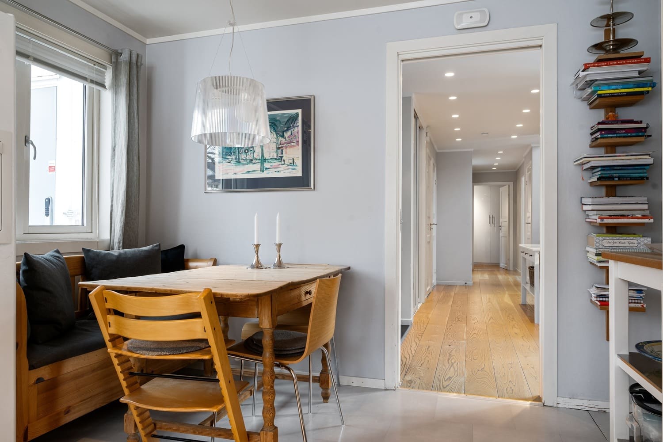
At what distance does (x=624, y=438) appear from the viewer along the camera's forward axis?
1719 mm

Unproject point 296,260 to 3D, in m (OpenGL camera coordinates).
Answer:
(-0.24, -0.26, -3.02)

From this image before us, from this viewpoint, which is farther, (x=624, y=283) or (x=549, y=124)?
(x=549, y=124)

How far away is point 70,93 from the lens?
294 cm

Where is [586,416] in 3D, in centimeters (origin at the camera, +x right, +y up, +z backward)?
(136, -104, -239)

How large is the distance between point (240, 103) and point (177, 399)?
1390 millimetres

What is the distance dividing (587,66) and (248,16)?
208 centimetres

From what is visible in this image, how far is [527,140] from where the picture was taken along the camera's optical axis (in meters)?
7.01

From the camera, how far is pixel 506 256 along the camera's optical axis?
35.6 feet

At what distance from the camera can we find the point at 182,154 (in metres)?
3.31

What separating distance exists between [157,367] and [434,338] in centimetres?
244

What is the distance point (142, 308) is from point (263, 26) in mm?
2281

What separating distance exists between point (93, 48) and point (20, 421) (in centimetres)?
224

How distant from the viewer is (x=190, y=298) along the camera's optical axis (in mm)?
1464

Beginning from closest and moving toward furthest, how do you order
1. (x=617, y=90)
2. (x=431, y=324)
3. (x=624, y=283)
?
(x=624, y=283) → (x=617, y=90) → (x=431, y=324)

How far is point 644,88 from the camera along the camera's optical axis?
2.27 meters

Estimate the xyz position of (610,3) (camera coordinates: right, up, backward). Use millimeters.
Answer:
(1529, 1190, -2457)

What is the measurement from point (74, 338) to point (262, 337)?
0.92 meters

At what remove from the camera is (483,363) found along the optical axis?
334cm

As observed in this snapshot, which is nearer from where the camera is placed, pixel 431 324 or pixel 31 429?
pixel 31 429

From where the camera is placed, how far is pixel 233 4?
283 centimetres

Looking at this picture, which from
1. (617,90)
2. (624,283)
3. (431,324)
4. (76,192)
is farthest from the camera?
(431,324)

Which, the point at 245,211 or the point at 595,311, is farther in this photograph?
the point at 245,211
